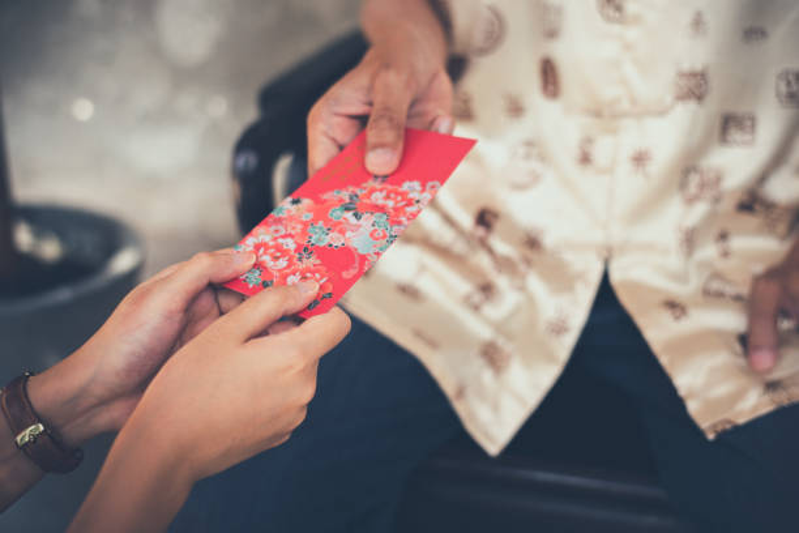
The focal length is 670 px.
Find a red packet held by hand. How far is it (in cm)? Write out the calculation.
Pixel: (347, 218)
Opposite edges: (238, 291), (473, 140)
Size in the image = √((473 - 238)² + (291 - 140)²) = 279 px
True size ≈ 18.7 cm
Depth = focal length · true size / size in the image = 670 · 18.7 / 279 = 44.9 cm
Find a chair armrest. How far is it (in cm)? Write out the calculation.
Pixel: (285, 124)
Opposite edges: (238, 218), (353, 33)
Size in the image = √((353 - 238)² + (218 - 33)²) = 218 px
True size ≈ 18.4 cm
Depth = focal length · true size / size in the image = 670 · 18.4 / 218 = 56.6 cm
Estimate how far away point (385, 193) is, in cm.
46.9
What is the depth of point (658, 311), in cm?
58.9
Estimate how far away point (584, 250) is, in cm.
62.9
